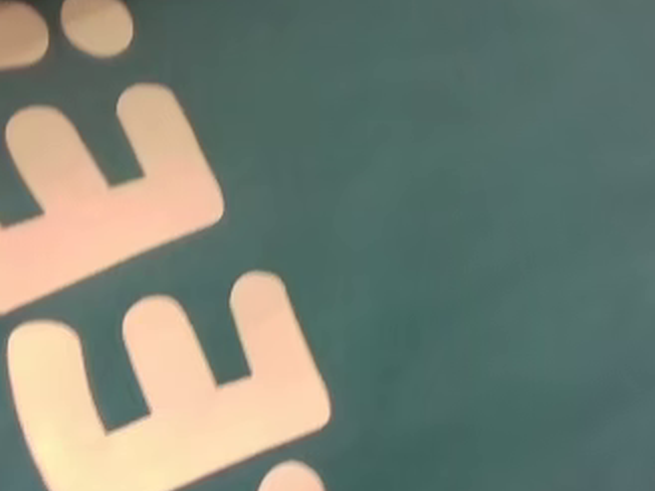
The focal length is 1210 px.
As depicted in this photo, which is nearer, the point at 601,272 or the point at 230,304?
the point at 230,304

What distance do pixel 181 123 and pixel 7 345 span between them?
0.056 meters

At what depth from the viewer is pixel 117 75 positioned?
0.229m

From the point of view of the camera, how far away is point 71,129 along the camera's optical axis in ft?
0.724

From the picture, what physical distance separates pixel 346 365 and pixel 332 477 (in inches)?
0.85

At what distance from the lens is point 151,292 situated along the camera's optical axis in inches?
8.40

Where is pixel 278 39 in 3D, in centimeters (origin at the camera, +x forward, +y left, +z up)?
(24.7, 1.0, 4.1)

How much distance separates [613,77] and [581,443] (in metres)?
0.089

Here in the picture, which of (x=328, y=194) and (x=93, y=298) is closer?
(x=93, y=298)

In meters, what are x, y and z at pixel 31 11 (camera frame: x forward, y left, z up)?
(0.228, 0.054, 0.043)

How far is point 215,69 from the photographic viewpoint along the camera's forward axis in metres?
0.238

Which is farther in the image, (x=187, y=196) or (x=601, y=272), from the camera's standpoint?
(x=601, y=272)

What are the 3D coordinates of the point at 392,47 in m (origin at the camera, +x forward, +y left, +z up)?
(0.257, -0.014, 0.041)

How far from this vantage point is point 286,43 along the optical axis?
24.7 centimetres

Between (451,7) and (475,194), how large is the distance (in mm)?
45

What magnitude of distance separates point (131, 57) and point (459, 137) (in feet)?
0.226

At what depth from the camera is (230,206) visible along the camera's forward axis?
22.7 cm

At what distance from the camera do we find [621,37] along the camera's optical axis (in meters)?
0.283

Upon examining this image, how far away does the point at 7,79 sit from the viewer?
0.220 m

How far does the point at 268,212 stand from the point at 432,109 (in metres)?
0.047

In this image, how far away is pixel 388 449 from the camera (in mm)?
218
